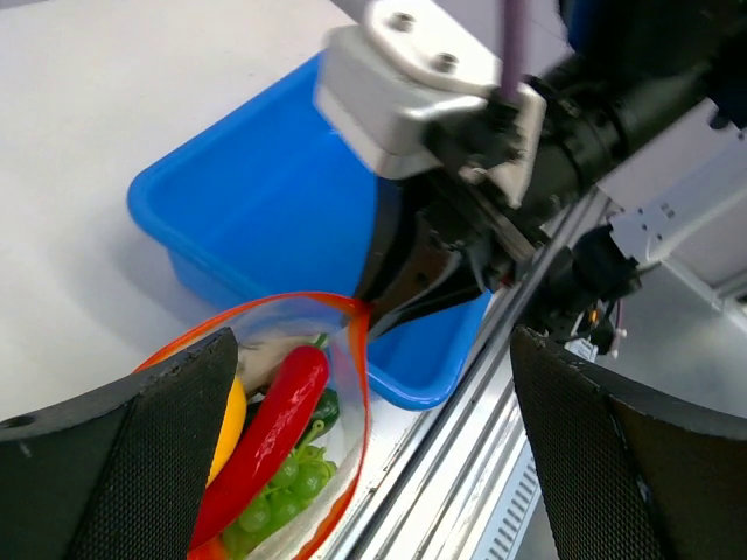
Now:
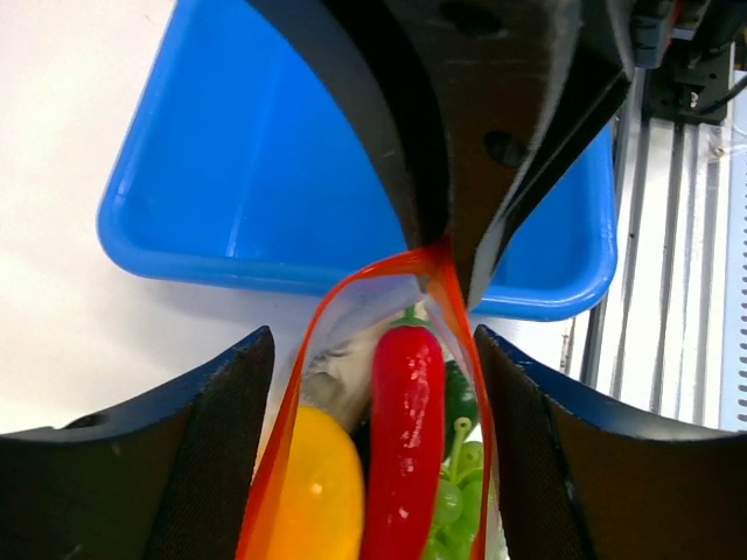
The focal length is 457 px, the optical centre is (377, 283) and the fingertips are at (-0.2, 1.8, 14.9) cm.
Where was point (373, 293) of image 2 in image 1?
[307, 312]
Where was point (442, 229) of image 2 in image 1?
[374, 298]
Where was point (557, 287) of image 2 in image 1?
[409, 386]
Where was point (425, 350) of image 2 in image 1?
[320, 368]
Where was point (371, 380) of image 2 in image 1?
[273, 372]
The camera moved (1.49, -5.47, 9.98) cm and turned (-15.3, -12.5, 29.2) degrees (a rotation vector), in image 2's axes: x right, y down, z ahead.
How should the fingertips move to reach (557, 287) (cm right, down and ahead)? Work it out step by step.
Match in image 1: (409, 386)
Lens distortion: small
Without the rotation = (409, 386) rotated by (15.3, 12.5, -29.2) degrees = (525, 214)
Disparity in y = 214 − 287 = -73 px
Pixels from centre = 214 − 283 = -69 px
Depth = (focal length × move down − pixels from centre × move ahead) / disparity = (457 × (-5.47) − (-69) × 9.98) / (-73) = (-2499.79 − (-688.62)) / (-73) = -1811.17 / (-73) = 24.8 cm
Right of the camera = (x − centre x) × depth / focal length = (557 − 377) × 24.8 / 457 = 9.8 cm
Down from the camera = (y − centre y) × depth / focal length = (287 − 283) × 24.8 / 457 = 0.2 cm
From the fingertips = (right, down, depth) − fingertips = (9.8, 0.2, 24.8) − (-0.2, 1.8, 14.9) = (10.0, -1.6, 9.9) cm
Would closing now pinch that exact spot? no
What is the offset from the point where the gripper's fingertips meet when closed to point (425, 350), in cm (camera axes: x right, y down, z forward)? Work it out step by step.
Match in image 1: (320, 368)
Lens distortion: small
Without the rotation = (320, 368) rotated by (15.3, 12.5, -29.2) degrees = (434, 241)
Disparity in y = 241 − 350 = -109 px
Pixels from centre = 241 − 283 = -42 px
Depth = (focal length × move down − pixels from centre × move ahead) / disparity = (457 × (-5.47) − (-42) × 9.98) / (-109) = (-2499.79 − (-419.16)) / (-109) = -2080.63 / (-109) = 19.1 cm
Right of the camera = (x − centre x) × depth / focal length = (425 − 377) × 19.1 / 457 = 2.0 cm
Down from the camera = (y − centre y) × depth / focal length = (350 − 283) × 19.1 / 457 = 2.8 cm
From the fingertips = (right, down, depth) − fingertips = (2.0, 2.8, 19.1) − (-0.2, 1.8, 14.9) = (2.2, 1.0, 4.2) cm
Would closing now pinch that exact spot? no
